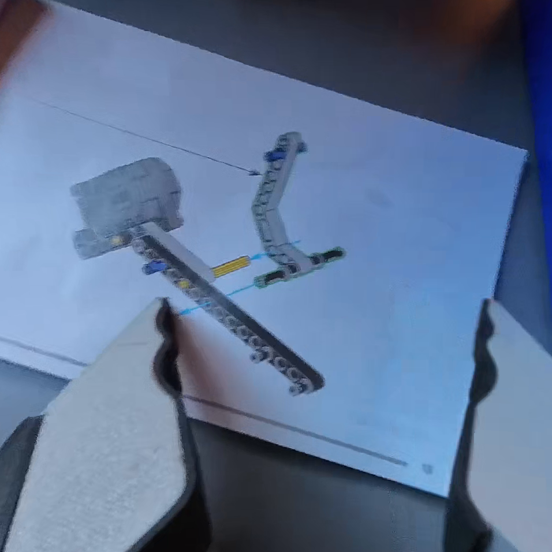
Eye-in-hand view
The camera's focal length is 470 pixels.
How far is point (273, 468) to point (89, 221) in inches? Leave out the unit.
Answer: 4.0
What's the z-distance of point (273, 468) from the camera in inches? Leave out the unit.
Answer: 5.3
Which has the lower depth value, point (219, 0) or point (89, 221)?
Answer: point (89, 221)
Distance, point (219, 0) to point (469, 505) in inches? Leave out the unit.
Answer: 8.0
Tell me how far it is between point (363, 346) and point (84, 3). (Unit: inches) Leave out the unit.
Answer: 6.6
